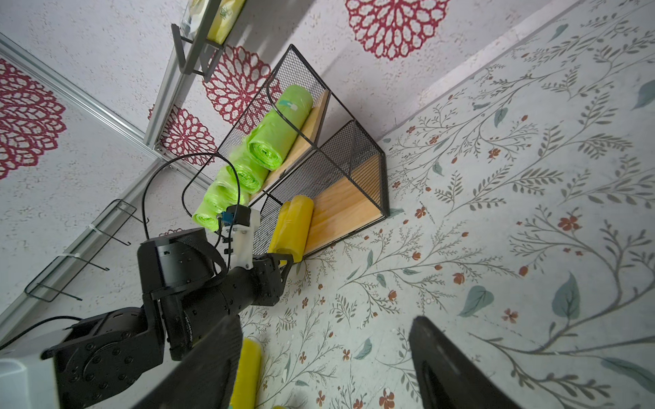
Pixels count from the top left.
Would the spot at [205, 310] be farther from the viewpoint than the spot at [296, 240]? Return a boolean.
False
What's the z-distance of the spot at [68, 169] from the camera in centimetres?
60.1 centimetres.
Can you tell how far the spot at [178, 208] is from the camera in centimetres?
74.7 centimetres.
